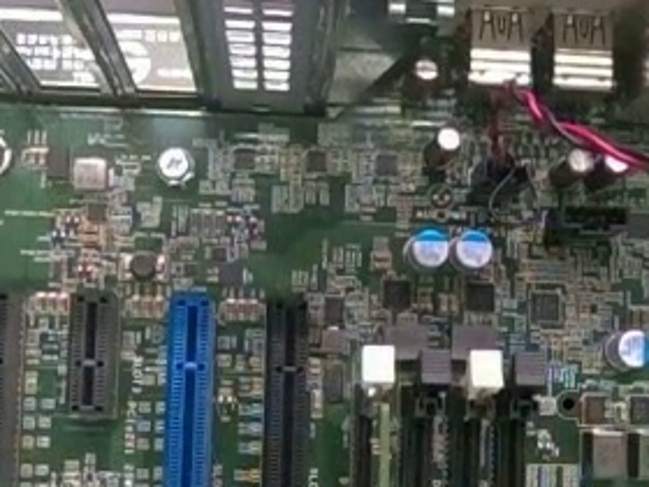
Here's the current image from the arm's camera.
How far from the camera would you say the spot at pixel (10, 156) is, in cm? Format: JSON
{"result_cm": 20.2}
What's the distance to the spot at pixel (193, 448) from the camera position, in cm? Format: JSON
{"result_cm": 18.8}
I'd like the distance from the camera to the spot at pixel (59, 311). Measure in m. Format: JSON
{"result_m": 0.197}
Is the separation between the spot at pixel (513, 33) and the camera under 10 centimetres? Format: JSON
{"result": false}
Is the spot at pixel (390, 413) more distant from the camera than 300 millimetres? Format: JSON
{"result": false}
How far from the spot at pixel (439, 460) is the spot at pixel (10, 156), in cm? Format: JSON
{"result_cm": 11.4}
